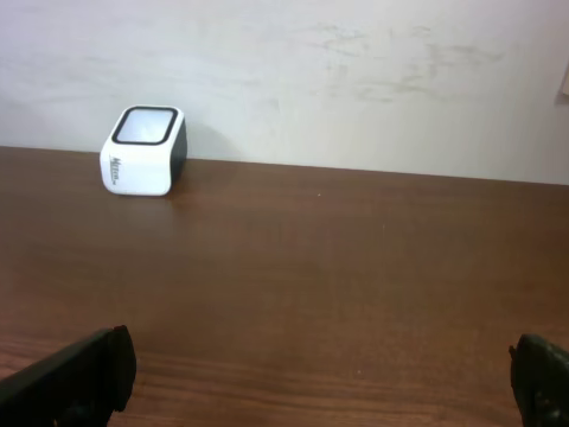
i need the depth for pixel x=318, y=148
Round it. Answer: 61 cm
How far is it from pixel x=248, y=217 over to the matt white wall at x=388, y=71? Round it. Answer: 29 cm
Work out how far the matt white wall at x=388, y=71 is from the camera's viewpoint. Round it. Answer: 54 cm
